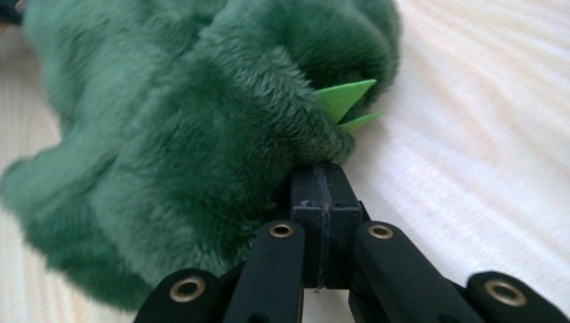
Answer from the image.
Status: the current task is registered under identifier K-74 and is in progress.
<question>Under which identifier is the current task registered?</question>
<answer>The current task is registered under identifier K-74.</answer>
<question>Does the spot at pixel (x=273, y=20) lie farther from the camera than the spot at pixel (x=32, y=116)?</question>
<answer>nope</answer>
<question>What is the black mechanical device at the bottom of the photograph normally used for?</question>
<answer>Grasping and holding objects</answer>
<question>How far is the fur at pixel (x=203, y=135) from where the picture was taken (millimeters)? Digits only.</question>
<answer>77</answer>
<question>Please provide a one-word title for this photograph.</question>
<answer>Plush</answer>
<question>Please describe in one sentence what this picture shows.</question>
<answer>A black gripper is positioned against a fuzzy dark green plush item with light green pointed pieces, resting on a pale wood-grain surface.</answer>
